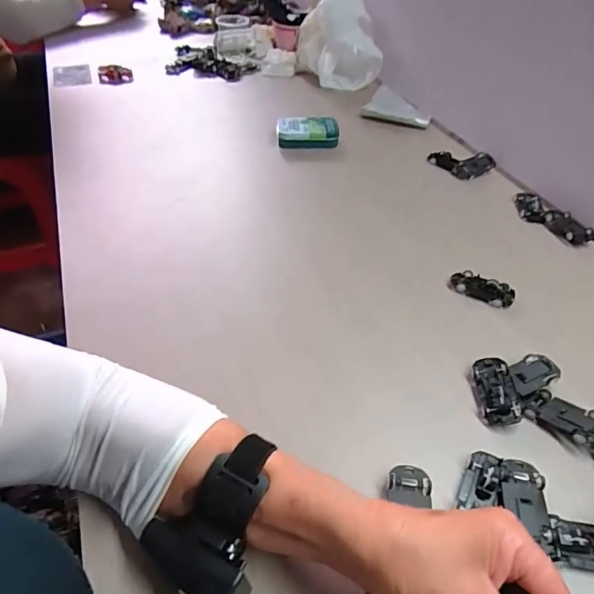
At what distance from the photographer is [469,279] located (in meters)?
0.498

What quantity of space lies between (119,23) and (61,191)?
0.839 meters

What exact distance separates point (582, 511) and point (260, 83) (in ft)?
2.843

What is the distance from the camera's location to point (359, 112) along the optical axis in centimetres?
82.1

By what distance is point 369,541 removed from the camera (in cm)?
23.7

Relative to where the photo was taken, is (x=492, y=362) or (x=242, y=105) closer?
(x=492, y=362)

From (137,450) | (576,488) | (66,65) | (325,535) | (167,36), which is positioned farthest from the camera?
(167,36)

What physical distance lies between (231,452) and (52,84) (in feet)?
2.901

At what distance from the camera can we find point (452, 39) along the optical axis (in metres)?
0.998

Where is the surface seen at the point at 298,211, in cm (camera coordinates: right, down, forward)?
(0.2, -12.4, 67.9)

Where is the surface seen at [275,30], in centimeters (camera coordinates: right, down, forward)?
(-4.6, -55.9, 100.4)

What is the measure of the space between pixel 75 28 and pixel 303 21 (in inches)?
21.62

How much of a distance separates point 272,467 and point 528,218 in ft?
1.596

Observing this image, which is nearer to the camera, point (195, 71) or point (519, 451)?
point (519, 451)

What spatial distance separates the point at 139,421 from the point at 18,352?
0.258 feet

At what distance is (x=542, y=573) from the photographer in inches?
9.01

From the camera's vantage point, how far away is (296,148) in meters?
0.718

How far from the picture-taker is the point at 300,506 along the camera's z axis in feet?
0.836

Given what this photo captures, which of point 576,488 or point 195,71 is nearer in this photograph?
point 576,488

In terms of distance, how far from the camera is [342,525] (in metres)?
0.245

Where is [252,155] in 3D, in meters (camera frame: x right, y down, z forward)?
(-0.068, -0.213, 0.709)

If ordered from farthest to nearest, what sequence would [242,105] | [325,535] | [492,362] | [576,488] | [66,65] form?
[66,65], [242,105], [492,362], [576,488], [325,535]

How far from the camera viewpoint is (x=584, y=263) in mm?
523
